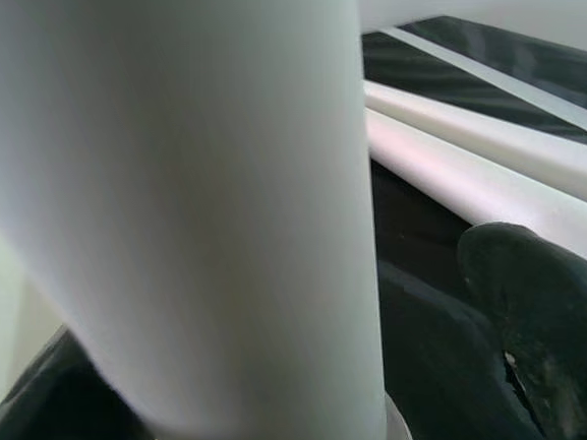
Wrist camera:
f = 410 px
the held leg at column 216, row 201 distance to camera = 5cm
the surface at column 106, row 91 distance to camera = 4cm
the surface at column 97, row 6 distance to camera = 4cm
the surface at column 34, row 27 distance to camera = 4cm
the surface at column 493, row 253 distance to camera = 8cm
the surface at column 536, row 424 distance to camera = 7cm
